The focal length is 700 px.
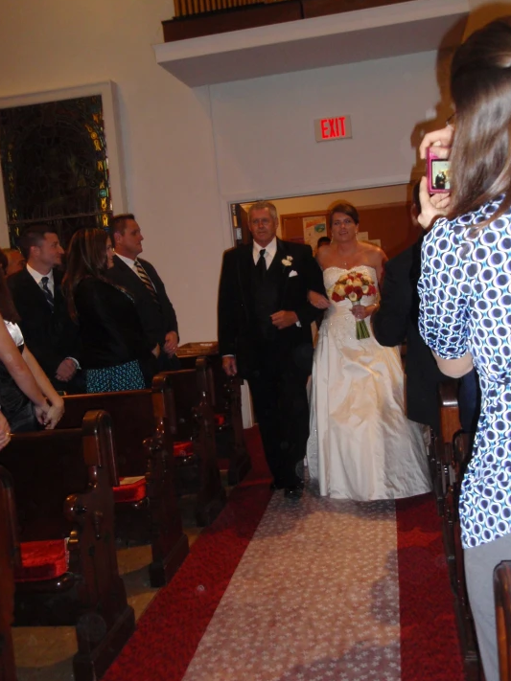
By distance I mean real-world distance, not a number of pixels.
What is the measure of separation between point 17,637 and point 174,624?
29.6 inches

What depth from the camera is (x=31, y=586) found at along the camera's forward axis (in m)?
2.77

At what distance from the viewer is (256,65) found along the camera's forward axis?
693cm

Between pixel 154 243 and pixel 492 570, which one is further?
pixel 154 243

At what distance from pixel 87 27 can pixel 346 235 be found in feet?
13.8

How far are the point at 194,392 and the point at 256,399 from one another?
51 centimetres

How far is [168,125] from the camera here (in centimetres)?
748

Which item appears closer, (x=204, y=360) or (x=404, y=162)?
(x=204, y=360)

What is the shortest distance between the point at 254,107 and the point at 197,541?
15.7 ft

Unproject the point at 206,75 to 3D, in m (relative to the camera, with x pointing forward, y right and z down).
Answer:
(7.09, -0.49, -2.68)

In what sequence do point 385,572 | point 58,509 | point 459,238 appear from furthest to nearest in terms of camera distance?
point 385,572 → point 58,509 → point 459,238

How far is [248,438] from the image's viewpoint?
7.04 m

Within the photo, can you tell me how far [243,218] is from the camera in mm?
7787

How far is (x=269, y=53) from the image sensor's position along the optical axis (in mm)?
6645

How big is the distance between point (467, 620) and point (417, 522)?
5.17 ft

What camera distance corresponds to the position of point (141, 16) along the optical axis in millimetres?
7380

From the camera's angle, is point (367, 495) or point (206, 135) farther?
point (206, 135)

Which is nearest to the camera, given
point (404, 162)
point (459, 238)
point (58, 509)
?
point (459, 238)

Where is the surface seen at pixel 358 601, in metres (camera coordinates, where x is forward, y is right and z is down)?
(3.32, 0.48, 1.23)

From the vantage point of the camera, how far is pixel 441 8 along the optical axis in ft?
20.2

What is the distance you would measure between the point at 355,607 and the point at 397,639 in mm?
338

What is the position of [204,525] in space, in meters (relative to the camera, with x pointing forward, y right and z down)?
(4.52, -0.33, 1.19)

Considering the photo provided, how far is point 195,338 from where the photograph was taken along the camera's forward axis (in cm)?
767
